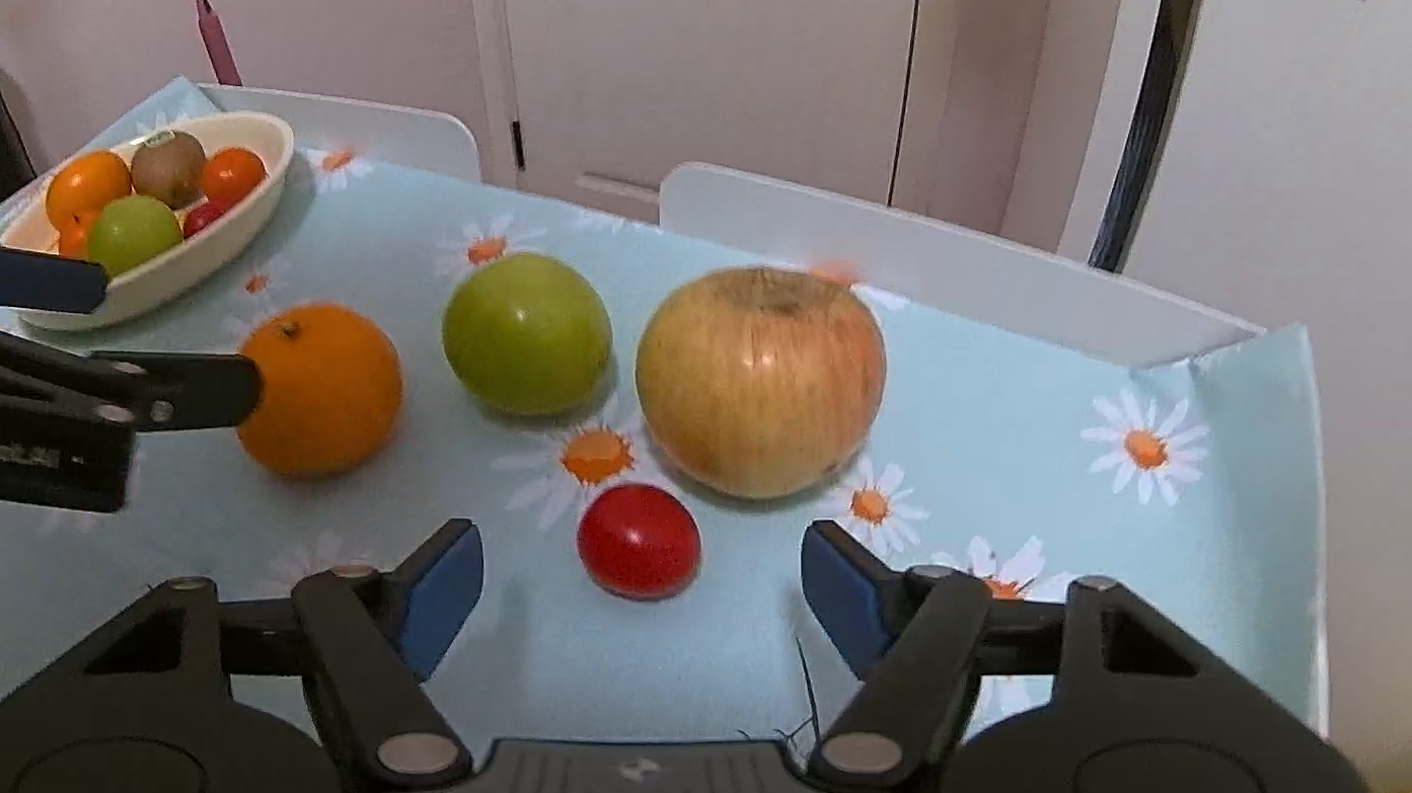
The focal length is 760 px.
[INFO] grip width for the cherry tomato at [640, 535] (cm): 3
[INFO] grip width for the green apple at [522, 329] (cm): 6
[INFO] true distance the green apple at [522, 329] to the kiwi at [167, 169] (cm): 29
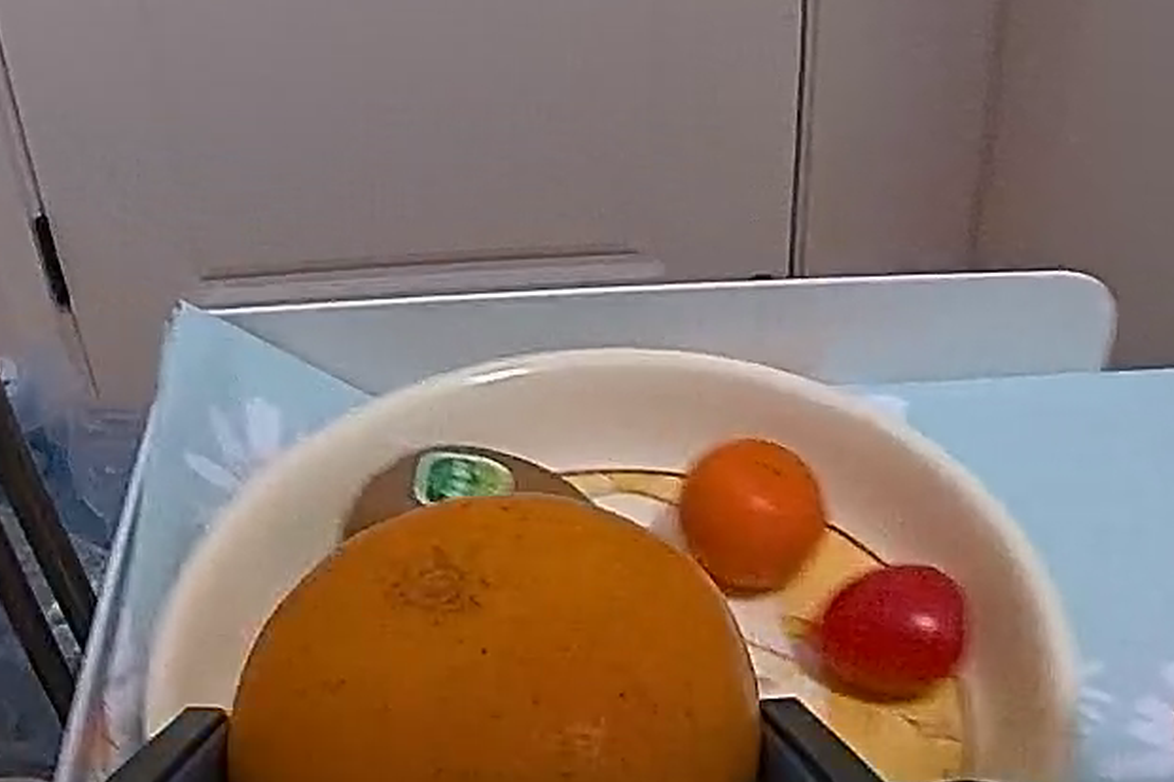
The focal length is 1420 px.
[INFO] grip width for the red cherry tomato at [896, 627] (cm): 3
